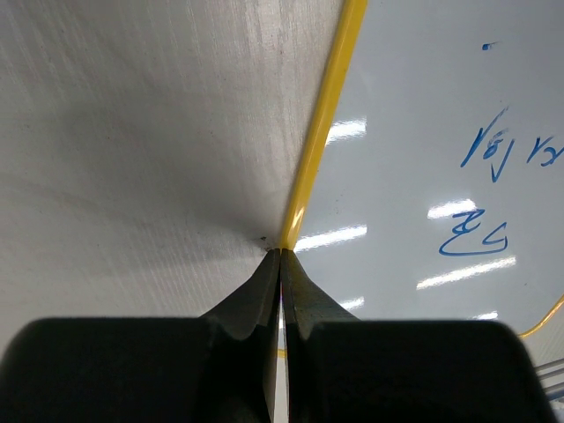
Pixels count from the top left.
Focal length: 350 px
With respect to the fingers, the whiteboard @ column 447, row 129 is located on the right.
